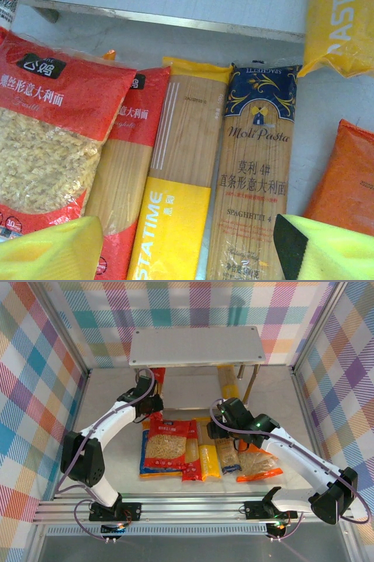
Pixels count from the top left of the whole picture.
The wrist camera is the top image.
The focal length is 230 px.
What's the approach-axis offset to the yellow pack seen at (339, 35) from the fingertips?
It's 13.9 cm.
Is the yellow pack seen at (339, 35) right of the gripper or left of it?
My answer: right.
